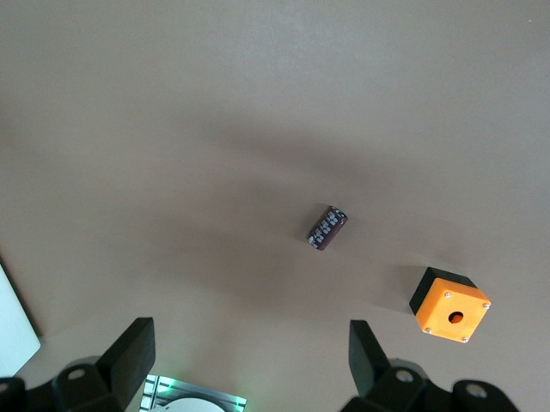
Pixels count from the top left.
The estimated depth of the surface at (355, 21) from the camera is 15.8 inches.
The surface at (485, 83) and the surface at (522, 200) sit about 7.0 inches from each other.
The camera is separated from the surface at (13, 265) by 21.8 inches.
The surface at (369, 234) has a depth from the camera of 19.7 inches.
